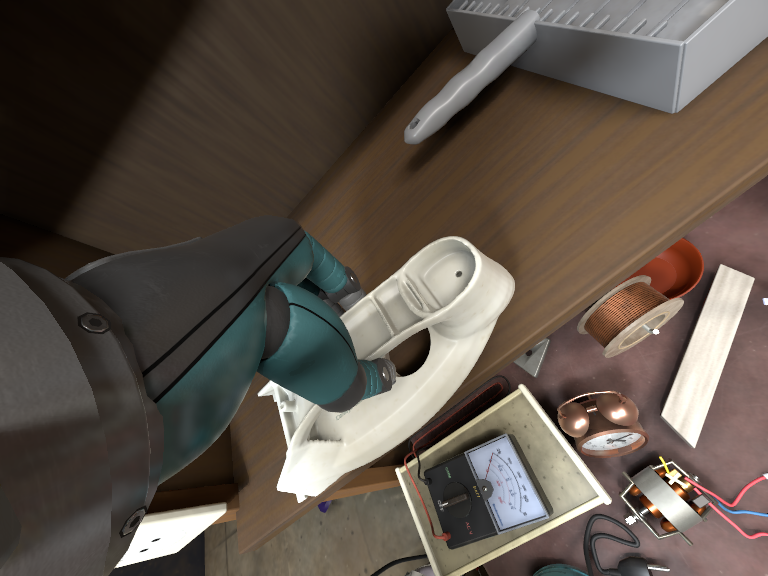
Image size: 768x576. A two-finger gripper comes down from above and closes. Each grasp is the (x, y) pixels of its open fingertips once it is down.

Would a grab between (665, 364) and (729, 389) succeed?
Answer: Yes

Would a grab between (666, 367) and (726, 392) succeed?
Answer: Yes

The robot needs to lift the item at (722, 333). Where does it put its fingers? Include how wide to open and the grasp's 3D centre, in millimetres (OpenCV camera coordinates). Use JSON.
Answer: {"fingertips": [[673, 345], [737, 363]], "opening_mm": 55, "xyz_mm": [388, 80, 370]}

